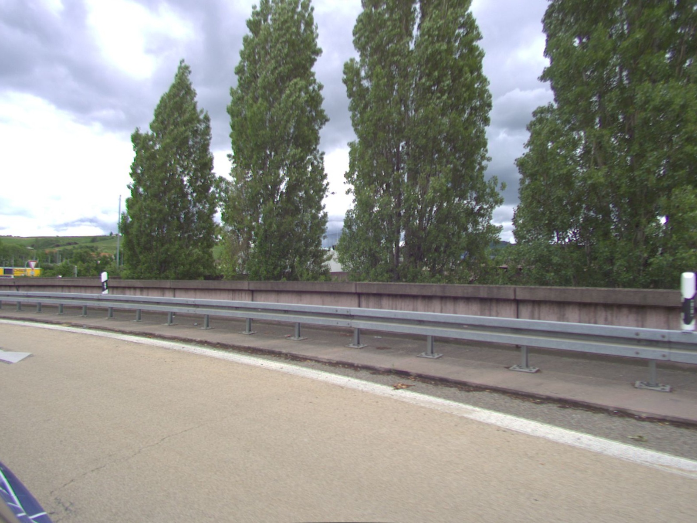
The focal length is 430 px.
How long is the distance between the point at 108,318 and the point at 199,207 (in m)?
19.8

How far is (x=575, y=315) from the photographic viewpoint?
600 cm

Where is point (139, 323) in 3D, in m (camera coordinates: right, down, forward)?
(-5.08, 1.46, 10.55)

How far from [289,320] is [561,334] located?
4285mm

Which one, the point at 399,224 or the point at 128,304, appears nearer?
the point at 128,304

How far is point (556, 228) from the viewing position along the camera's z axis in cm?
1384

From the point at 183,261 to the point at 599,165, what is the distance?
74.2ft

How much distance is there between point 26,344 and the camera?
8449 mm

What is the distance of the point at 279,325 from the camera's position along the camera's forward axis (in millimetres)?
9427

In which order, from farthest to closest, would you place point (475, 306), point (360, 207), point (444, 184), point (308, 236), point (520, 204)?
point (308, 236) > point (360, 207) > point (444, 184) > point (520, 204) > point (475, 306)

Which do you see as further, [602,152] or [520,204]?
[520,204]

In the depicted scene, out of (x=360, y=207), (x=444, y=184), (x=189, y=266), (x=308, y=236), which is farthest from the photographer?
(x=189, y=266)

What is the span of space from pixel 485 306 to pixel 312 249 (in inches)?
667

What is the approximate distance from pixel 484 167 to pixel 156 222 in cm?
1868

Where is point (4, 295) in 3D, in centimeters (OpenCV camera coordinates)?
(-1113, 106, 1402)

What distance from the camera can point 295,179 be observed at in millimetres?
22732

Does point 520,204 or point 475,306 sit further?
point 520,204

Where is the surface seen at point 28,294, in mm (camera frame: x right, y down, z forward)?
(-9771, 986, 13235)

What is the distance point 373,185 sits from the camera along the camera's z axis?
18059 millimetres

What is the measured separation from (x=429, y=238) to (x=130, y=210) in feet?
69.2

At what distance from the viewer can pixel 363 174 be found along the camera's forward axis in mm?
17845

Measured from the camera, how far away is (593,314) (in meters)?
5.89

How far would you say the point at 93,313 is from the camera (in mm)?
13068
